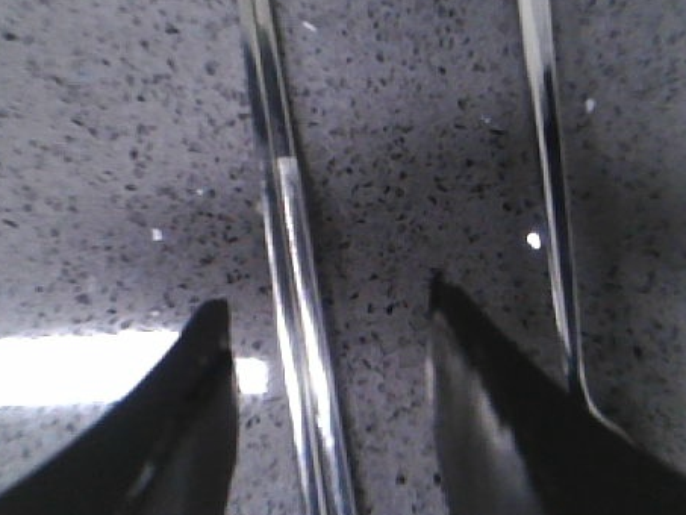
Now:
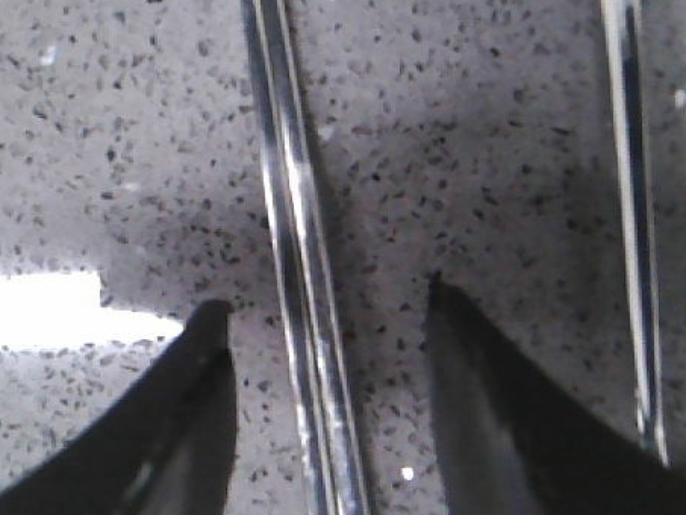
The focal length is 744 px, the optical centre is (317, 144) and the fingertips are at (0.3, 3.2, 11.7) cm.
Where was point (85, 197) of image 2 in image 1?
[112, 189]
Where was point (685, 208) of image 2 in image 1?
[598, 192]
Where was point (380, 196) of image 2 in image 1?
[353, 185]
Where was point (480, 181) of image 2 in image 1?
[433, 172]
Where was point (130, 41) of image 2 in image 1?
[152, 63]
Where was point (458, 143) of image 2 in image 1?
[414, 142]
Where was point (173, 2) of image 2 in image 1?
[187, 32]
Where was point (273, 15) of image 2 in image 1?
[266, 44]
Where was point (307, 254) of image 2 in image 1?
[293, 235]
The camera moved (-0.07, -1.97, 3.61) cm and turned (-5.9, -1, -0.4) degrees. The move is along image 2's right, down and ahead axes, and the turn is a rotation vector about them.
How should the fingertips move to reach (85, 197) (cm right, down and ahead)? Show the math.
In image 1: (112, 189)
Lens distortion: small
Corrected for the turn = (112, 189) rotated by (5.9, 1, 0.4) degrees = (126, 111)
Parallax in y = 111 - 197 = -86 px
Pixels from centre = 111 - 144 = -33 px
Depth = (focal length · move down - pixels from centre · move ahead) / parallax = (744 · (-1.97) - (-33) · 3.61) / (-86) = (-1465.68 - (-119.13)) / (-86) = -1346.55 / (-86) = 15.7 cm
Right of the camera = (x - centre x) · depth / focal length = (85 - 317) · 15.7 / 744 = -4.9 cm
Down from the camera = (y - centre y) · depth / focal length = (197 - 144) · 15.7 / 744 = 1.1 cm
Offset = (right, down, depth) - fingertips = (-4.9, 1.1, 15.7) - (0.3, 3.2, 11.7) = (-5.2, -2.1, 4.0) cm
Would the fingertips close on that exact spot? no
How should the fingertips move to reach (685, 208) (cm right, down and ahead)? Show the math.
In image 1: (598, 192)
Lens distortion: small
Corrected for the turn = (598, 192) rotated by (5.9, 1, 0.4) degrees = (612, 117)
Parallax in y = 117 - 208 = -91 px
Pixels from centre = 117 - 144 = -27 px
Depth = (focal length · move down - pixels from centre · move ahead) / parallax = (744 · (-1.97) - (-27) · 3.61) / (-91) = (-1465.68 - (-97.47)) / (-91) = -1368.21 / (-91) = 15.0 cm
Right of the camera = (x - centre x) · depth / focal length = (685 - 317) · 15.0 / 744 = 7.4 cm
Down from the camera = (y - centre y) · depth / focal length = (208 - 144) · 15.0 / 744 = 1.3 cm
Offset = (right, down, depth) - fingertips = (7.4, 1.3, 15.0) - (0.3, 3.2, 11.7) = (7.1, -1.9, 3.3) cm
Would the fingertips close on that exact spot? no
